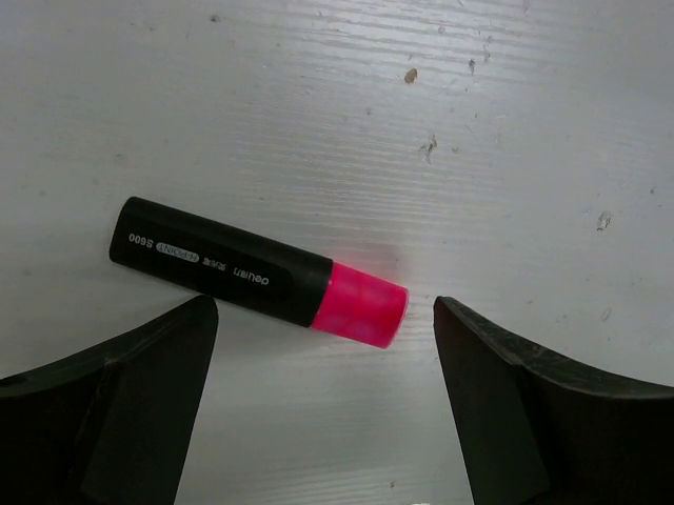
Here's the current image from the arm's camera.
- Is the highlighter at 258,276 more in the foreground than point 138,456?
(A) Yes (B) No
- B
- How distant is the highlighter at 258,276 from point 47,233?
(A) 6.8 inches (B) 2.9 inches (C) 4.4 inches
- B
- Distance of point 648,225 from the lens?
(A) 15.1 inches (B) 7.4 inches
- B
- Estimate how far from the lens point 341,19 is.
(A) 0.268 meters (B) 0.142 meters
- B
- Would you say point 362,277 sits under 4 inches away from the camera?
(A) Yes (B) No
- B
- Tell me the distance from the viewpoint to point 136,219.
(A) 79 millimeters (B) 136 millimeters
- B
